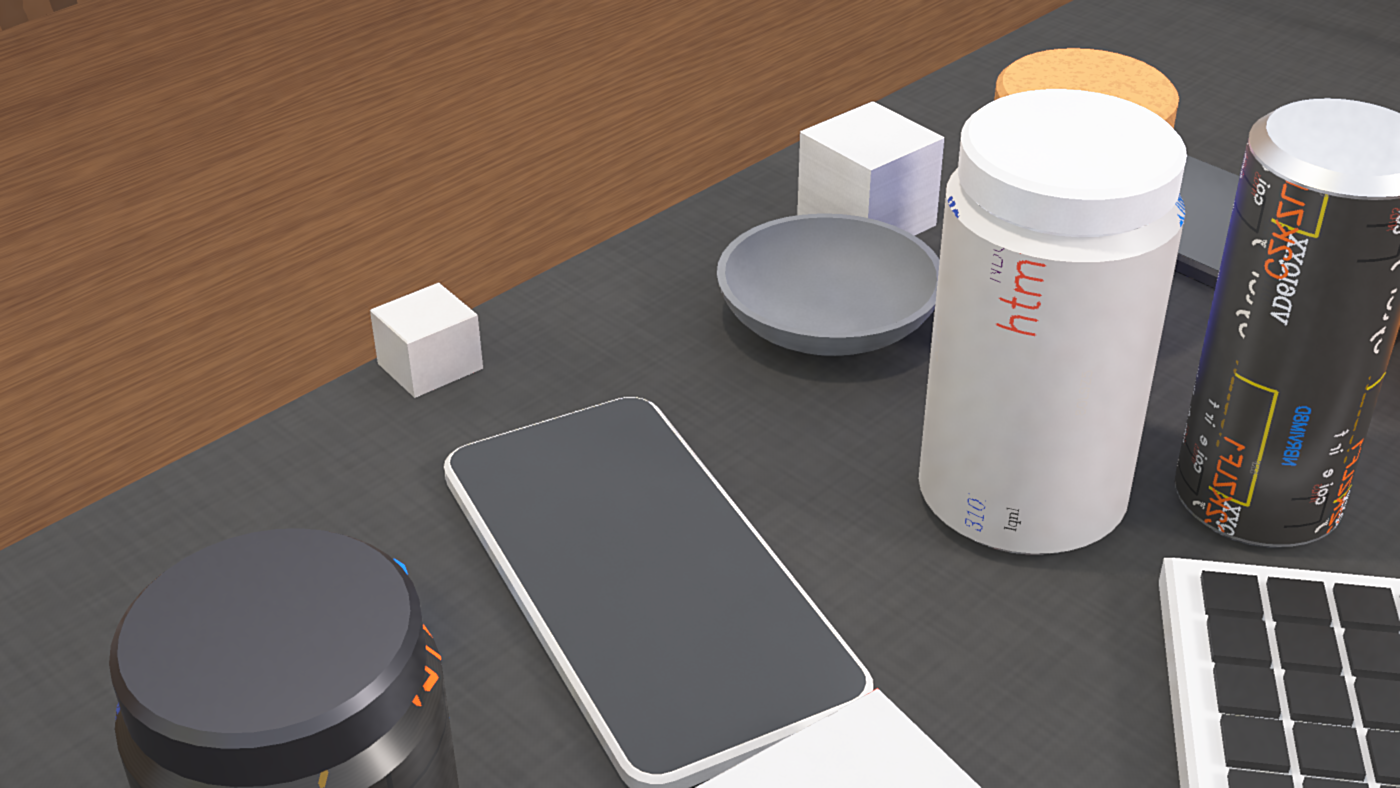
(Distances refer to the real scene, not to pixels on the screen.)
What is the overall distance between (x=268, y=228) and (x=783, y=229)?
1.745 meters

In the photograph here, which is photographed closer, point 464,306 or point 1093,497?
point 1093,497

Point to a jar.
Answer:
(1049, 317)

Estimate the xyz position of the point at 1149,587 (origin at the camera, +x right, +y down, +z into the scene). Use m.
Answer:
(0.138, 0.060, 0.512)

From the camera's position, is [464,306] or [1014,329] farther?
[464,306]

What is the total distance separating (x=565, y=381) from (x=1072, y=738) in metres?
0.227

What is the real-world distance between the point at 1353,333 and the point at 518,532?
0.835ft

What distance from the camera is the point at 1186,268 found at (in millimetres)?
648

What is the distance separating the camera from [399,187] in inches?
92.72

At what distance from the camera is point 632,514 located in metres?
0.528

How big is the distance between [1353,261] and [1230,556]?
0.362 feet

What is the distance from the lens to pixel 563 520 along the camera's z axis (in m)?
0.526

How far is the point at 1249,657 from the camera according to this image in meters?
0.465

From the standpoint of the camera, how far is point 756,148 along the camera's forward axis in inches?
96.10

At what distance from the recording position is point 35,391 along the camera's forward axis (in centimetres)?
197.5

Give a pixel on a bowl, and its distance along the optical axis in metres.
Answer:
(829, 282), 0.642 metres

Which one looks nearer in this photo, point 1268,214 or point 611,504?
point 1268,214

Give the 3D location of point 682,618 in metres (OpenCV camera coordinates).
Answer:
(-0.005, 0.066, 0.491)

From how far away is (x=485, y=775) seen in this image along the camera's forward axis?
455 millimetres
